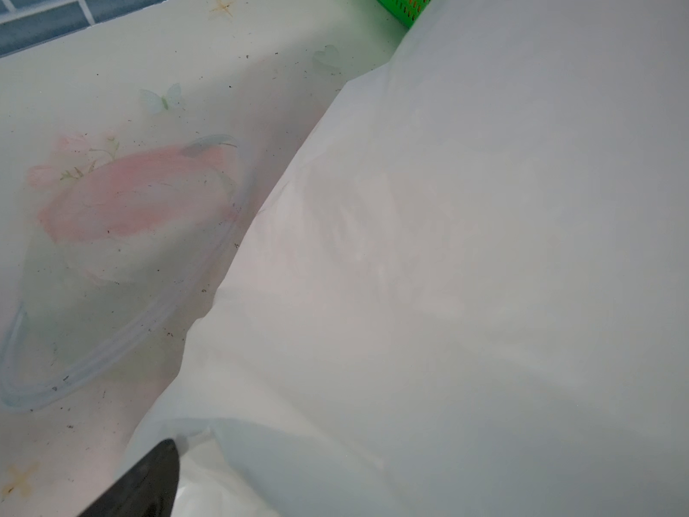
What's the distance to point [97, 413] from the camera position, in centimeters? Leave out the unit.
19.0
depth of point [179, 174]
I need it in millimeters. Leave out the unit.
266
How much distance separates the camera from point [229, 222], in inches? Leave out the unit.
10.4
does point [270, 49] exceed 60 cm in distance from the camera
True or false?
False.
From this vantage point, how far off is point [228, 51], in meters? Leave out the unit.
0.329
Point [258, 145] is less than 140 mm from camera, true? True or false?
False.
